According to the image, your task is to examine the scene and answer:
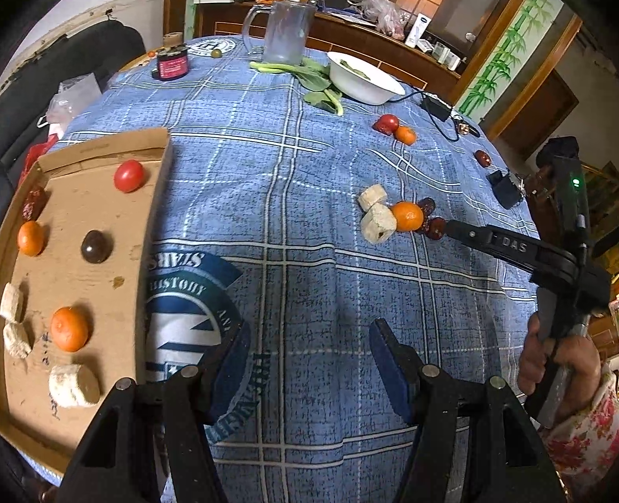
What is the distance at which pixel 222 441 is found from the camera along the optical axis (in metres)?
0.118

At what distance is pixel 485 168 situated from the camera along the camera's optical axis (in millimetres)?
398

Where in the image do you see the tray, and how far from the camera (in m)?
(153,214), 0.157 m

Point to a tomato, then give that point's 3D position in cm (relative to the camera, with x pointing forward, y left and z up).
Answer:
[129,176], at (16.3, 16.0, 6.9)

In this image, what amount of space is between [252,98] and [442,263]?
0.329m

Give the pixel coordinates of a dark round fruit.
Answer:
[97, 246]

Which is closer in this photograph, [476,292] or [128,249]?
[128,249]

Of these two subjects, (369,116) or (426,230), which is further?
(369,116)

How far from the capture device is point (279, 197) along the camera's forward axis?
0.216 meters

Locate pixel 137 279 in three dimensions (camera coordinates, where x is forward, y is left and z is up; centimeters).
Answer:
(12.0, 10.6, -1.7)

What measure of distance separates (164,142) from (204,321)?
17.3 centimetres

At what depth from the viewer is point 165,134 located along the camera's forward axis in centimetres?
18.0

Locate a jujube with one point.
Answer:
(33,199)

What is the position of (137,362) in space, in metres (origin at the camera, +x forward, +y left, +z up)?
(0.104, 0.102, -0.065)

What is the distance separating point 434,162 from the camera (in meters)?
0.316

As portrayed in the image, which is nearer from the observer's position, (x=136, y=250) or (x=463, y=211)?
(x=136, y=250)

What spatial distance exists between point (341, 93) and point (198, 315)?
0.389 m

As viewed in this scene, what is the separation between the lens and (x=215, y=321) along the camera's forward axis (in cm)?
15.6

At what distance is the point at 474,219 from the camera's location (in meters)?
0.292

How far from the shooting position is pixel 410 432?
146mm

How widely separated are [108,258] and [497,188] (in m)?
0.579
